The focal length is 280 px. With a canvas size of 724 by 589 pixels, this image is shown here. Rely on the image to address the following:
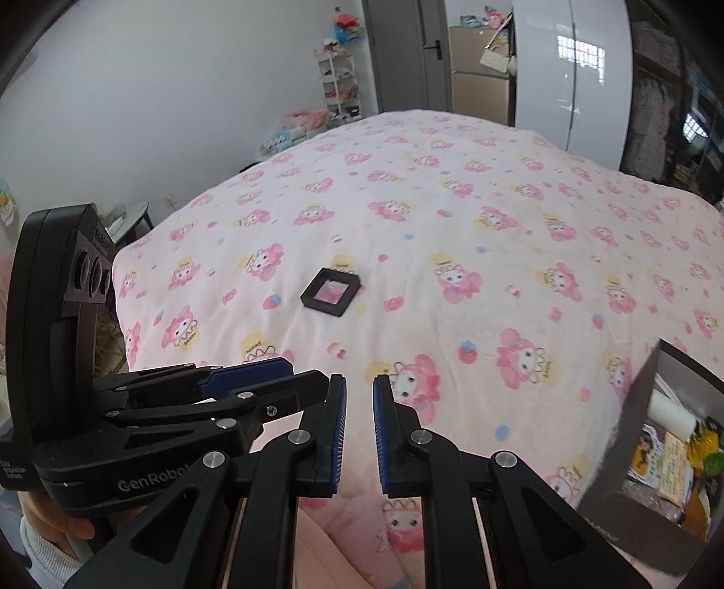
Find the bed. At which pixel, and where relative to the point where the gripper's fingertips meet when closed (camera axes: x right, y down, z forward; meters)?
(497, 191), offset (0.338, -0.326, 0.450)

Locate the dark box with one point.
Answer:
(634, 458)

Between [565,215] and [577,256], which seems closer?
[577,256]

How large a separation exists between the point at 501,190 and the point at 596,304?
14.69 inches

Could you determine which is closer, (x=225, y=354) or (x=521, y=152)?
(x=225, y=354)

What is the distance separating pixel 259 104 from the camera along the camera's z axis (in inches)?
63.68

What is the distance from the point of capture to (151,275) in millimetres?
519

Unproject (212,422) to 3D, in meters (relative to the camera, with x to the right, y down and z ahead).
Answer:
(-0.050, 0.038, 0.080)

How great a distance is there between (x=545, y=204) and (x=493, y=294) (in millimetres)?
366

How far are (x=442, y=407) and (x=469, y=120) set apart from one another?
3.861ft

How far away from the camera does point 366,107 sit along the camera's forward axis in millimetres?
2242

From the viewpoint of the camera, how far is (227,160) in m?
1.724

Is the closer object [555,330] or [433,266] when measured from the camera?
[555,330]

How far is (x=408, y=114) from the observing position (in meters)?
1.068

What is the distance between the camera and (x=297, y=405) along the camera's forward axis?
5.05 inches

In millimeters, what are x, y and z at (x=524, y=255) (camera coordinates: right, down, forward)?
(299, -98, 434)

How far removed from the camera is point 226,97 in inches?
55.62

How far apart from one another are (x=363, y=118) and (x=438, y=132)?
1862mm

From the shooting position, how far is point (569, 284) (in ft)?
1.242
